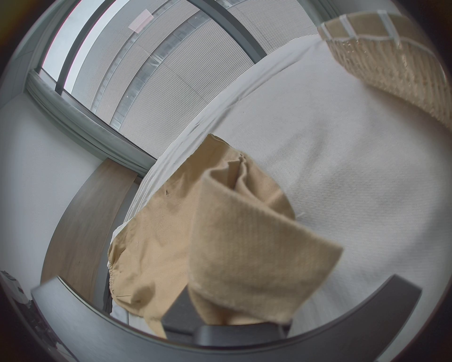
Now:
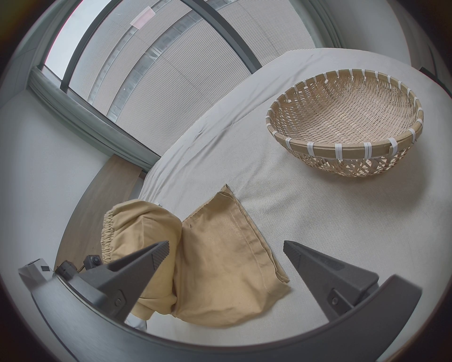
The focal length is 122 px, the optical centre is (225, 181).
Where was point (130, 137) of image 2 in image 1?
[124, 139]
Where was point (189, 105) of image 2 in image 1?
[187, 101]
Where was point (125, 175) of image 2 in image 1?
[118, 180]
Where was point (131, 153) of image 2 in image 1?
[125, 157]
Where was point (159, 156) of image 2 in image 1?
[156, 159]
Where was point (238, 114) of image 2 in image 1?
[246, 89]
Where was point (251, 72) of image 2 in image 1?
[255, 63]
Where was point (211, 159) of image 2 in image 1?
hidden
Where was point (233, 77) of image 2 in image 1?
[236, 69]
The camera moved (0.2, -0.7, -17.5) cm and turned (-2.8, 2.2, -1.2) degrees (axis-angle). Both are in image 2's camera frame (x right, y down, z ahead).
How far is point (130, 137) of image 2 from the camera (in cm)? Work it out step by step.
In image 1: (124, 139)
Lens distortion: too large to triangulate
Estimated depth ≈ 105.9 cm
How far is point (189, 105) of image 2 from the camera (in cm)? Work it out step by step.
In image 1: (187, 101)
Lens distortion: too large to triangulate
Estimated depth ≈ 104.4 cm
